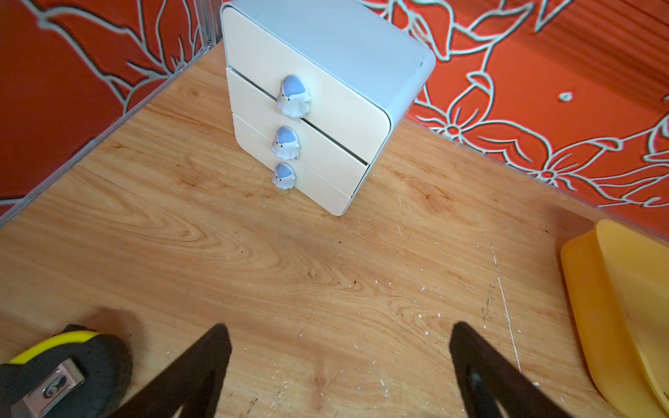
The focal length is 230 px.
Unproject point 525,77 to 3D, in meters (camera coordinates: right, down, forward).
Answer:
(0.316, -0.198, 0.393)

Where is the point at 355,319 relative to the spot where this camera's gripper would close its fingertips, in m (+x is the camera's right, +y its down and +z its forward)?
(0.021, 0.070, 0.165)

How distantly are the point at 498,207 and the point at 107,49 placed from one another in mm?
616

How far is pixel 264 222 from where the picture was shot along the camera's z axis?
0.28 metres

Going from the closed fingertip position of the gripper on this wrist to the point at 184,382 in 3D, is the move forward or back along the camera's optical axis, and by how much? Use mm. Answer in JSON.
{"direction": "back", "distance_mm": 24}

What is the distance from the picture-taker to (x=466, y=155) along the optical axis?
0.46 m

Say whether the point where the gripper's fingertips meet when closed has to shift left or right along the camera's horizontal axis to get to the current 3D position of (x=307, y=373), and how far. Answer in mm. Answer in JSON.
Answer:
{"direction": "left", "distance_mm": 29}

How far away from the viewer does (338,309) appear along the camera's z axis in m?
0.26

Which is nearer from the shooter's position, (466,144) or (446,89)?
(446,89)

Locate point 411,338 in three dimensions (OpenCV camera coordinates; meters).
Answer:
(0.085, 0.144, 0.266)

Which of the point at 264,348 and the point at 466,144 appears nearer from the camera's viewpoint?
the point at 264,348

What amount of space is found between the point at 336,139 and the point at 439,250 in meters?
0.22

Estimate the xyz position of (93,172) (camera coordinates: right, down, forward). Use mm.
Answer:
(-271, -32, 259)

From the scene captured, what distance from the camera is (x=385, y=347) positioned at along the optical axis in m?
0.26

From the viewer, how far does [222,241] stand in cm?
26.1

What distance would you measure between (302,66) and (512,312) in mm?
379

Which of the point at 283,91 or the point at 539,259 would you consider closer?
the point at 283,91

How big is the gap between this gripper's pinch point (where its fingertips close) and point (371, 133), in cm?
14.9

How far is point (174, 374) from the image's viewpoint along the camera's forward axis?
0.227ft

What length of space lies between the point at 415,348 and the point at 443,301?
0.07m

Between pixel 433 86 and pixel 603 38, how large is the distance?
22.8 centimetres

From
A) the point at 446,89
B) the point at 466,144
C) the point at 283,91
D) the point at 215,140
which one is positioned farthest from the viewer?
the point at 466,144

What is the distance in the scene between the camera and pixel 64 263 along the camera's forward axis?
0.21m

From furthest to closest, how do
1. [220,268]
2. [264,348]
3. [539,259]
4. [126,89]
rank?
[539,259] > [126,89] > [220,268] > [264,348]

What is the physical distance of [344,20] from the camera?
225 millimetres

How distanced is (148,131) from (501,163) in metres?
0.62

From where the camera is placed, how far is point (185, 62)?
0.43 metres
